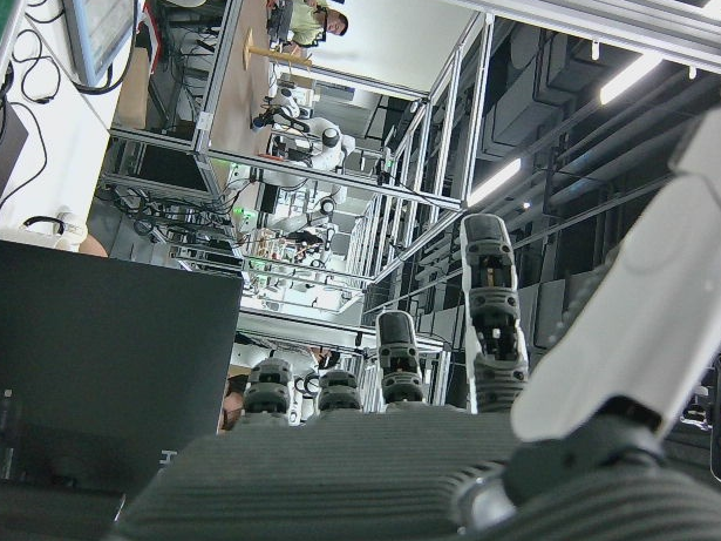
Prompt: How far into the scene is the point at (158, 285), counting from the camera? Give it in centimetres. Use a full sentence.
Response: In this image, the depth of the point at (158, 285) is roughly 65.9 cm.

Prompt: Is the point at (19, 177) more remote from the camera than the point at (508, 7)?
Response: yep

Prompt: For my depth test, please say which of the point at (194, 295) and the point at (35, 54) is the farther object. Use a full sentence.
Response: Comparing the point at (35, 54) and the point at (194, 295), the more distant object is the point at (35, 54).

